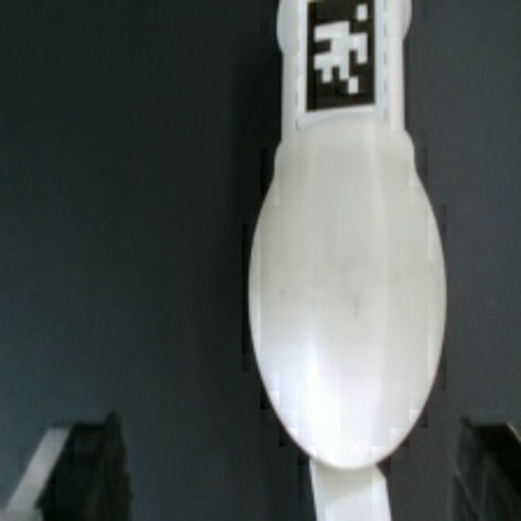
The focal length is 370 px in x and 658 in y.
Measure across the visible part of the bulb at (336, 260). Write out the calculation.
Real size ≈ 5.3 cm
Opposite edges: (252, 260), (443, 260)
Apparent size = 443 − 252 = 191 px
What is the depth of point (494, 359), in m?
0.152
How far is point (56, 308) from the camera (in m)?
0.146
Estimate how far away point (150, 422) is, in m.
0.147
